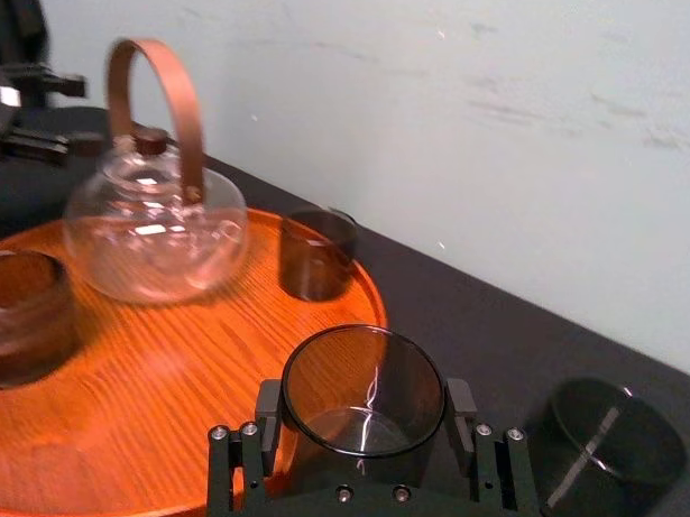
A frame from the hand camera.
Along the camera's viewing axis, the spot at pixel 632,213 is 360 millimeters out.
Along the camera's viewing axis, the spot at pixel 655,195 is 346 millimeters out.
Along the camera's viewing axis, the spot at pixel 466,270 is 475 millimeters out.
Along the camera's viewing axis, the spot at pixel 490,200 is 431 millimeters out.
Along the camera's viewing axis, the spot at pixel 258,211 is 488 millimeters out.
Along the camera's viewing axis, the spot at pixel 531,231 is 417 millimeters out.
